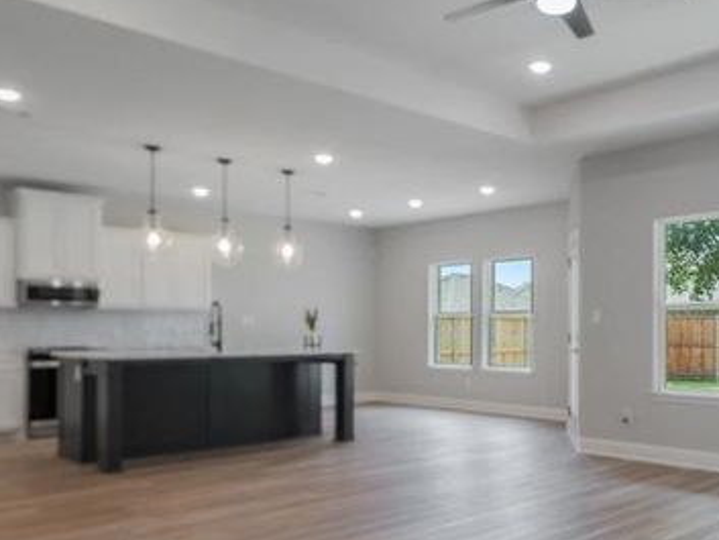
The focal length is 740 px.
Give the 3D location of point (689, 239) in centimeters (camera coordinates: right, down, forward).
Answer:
(283, -27, 585)

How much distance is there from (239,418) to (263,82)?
3450mm

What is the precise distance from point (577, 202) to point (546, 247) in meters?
2.40

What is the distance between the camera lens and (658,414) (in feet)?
19.2

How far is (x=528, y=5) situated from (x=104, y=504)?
408 cm

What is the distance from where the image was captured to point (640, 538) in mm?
3650

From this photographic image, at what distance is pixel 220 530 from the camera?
4334mm

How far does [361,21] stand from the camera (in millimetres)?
4685

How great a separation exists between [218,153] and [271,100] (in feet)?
6.46

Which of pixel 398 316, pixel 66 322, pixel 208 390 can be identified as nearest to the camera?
pixel 208 390

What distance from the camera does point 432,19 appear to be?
4.55m

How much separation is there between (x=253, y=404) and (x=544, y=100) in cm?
391

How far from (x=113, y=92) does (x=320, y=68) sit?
1.47 m

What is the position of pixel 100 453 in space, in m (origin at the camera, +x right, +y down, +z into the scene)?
(-1.96, 1.51, 6.54)

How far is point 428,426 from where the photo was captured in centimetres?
848

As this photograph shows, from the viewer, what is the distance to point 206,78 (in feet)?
16.7

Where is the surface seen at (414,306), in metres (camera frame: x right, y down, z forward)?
(0.92, 0.57, 11.11)

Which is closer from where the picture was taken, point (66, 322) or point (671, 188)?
point (671, 188)

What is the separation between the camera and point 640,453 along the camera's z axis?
234 inches

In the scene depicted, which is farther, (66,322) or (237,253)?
(66,322)

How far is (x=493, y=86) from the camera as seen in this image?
5701 millimetres

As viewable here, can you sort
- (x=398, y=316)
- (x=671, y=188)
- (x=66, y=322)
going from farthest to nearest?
(x=398, y=316), (x=66, y=322), (x=671, y=188)
